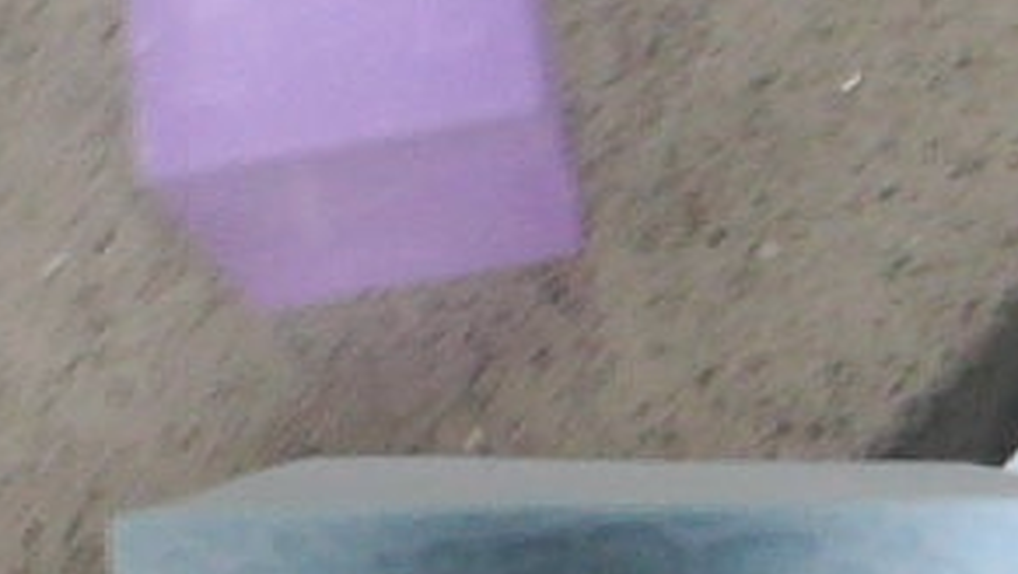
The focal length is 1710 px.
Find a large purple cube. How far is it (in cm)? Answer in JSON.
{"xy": [344, 85], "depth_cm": 24.8}
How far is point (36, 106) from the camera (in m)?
0.317
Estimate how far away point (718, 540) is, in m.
0.093
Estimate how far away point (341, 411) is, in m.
0.297
